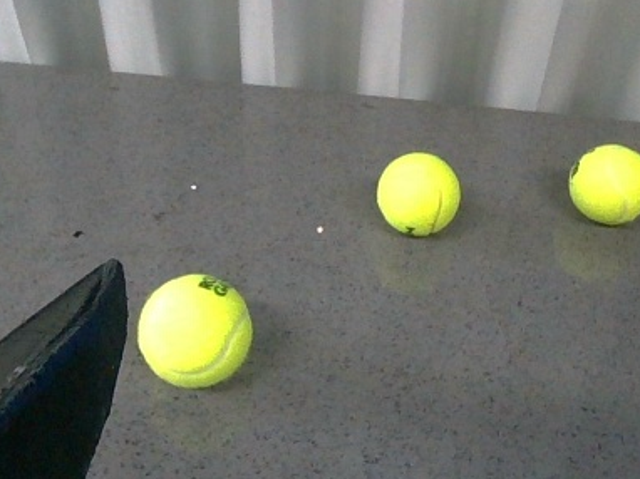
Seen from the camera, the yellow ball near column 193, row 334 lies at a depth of 372 millimeters.
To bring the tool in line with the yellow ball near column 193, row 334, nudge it left.
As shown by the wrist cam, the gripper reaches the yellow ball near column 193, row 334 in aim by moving down.
